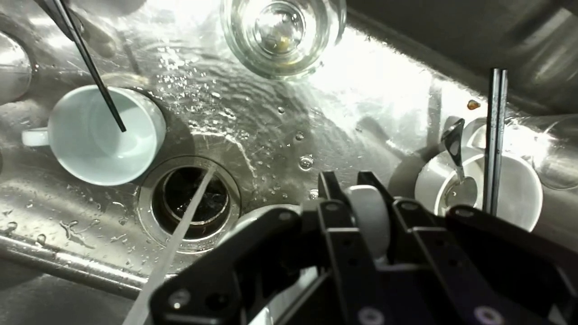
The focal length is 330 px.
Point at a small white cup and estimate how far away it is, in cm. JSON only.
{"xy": [519, 189], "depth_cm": 33.3}
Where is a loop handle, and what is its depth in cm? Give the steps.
Pixel: (370, 221)
Edge pixels: (360, 184), (386, 253)
Size in the image = sqrt((386 - 360)^2 + (253 - 184)^2) = 74 px
Physical size: about 3.2 cm
Depth = focal length * physical size / size in the image = 330 * 3.2 / 74 = 14.3 cm
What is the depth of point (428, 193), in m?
0.336
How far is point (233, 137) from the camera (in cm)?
36.7
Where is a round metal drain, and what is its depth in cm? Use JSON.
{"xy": [180, 189], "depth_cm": 38.5}
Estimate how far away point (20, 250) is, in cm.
35.1
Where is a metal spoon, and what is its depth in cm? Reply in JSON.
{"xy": [461, 190], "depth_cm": 36.1}
